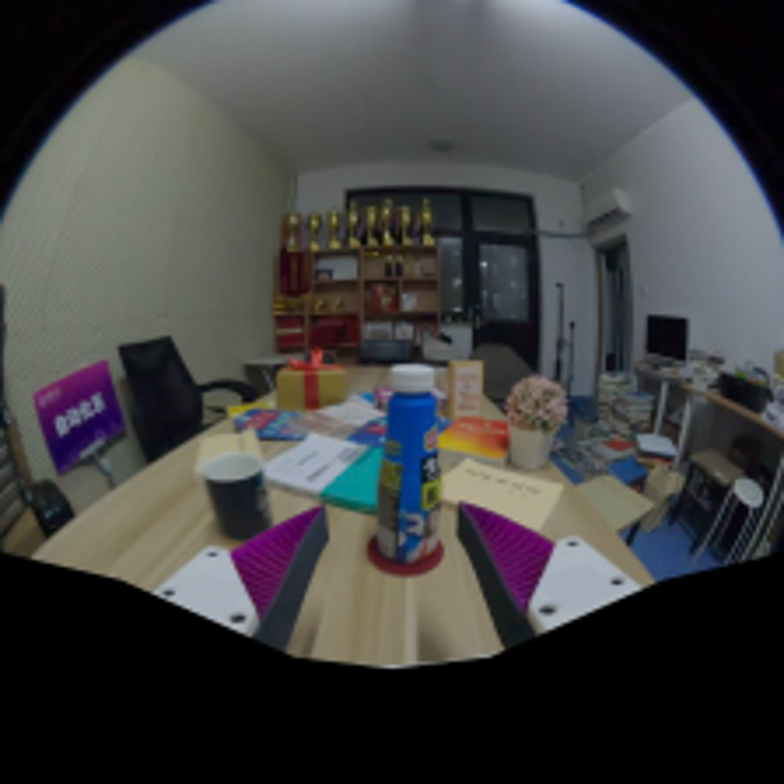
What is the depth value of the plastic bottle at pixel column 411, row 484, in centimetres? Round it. Around 28 centimetres.
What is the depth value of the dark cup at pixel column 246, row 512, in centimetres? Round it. Around 29 centimetres.
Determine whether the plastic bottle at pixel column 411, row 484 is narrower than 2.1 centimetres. No.
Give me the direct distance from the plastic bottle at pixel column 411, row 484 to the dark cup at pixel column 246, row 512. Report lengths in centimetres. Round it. Around 19 centimetres.
